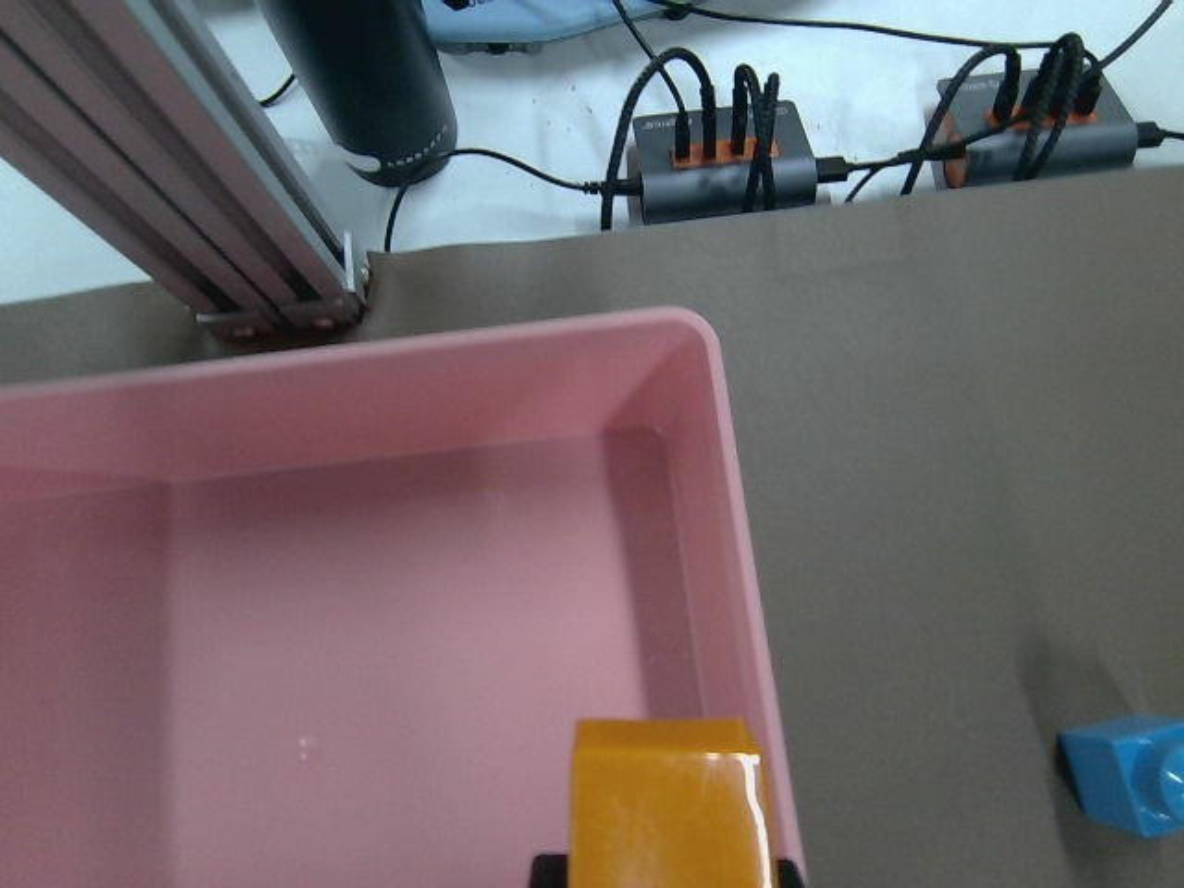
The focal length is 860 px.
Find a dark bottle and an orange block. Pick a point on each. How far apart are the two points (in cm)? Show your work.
Dark bottle: at (363, 60), depth ≈ 40.5 cm
Orange block: at (672, 813), depth ≈ 13.0 cm
Difference in the image plane ≈ 26.6 cm
Depth difference = 40.5 - 13.0 = 27.5 cm
Total distance = √(difference in the image plane² + depth difference²) = √(26.6² + 27.5²) = 38.3 cm
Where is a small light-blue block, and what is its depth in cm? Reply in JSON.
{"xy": [1123, 759], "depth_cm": 28.6}
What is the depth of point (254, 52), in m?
0.531
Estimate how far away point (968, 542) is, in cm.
34.1
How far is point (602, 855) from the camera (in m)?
0.128
